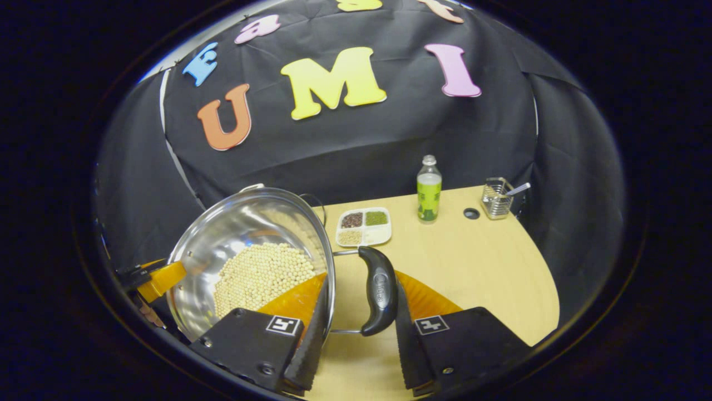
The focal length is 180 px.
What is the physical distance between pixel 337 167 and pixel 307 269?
0.574 m

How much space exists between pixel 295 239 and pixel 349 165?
53.2 cm

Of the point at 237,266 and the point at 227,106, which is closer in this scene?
the point at 237,266

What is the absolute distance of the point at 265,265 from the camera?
190mm

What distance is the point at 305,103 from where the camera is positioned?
1.771 feet

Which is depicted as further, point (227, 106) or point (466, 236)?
point (227, 106)

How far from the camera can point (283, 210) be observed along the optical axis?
0.651ft

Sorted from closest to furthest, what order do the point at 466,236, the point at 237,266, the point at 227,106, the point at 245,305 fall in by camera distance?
the point at 245,305 < the point at 237,266 < the point at 466,236 < the point at 227,106

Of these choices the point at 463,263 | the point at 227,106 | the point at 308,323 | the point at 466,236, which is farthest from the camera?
the point at 227,106

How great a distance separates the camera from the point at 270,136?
60.5 centimetres

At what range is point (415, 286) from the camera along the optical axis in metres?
0.106

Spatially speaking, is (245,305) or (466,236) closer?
(245,305)

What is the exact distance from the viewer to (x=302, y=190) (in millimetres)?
756

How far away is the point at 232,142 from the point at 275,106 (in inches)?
10.27

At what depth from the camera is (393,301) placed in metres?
0.093

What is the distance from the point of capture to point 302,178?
72.3 cm

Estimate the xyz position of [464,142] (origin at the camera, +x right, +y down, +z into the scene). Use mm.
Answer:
(435, -289, 590)

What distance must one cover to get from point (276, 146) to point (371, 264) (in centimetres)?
69.1

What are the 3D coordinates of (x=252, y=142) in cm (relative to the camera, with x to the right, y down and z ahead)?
(-43.7, -29.3, 60.7)

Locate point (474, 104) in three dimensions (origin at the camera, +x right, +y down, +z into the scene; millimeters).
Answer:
(459, -449, 480)

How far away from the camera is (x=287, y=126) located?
23.14 inches

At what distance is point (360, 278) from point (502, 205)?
45.2 cm

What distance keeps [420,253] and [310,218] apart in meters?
0.340
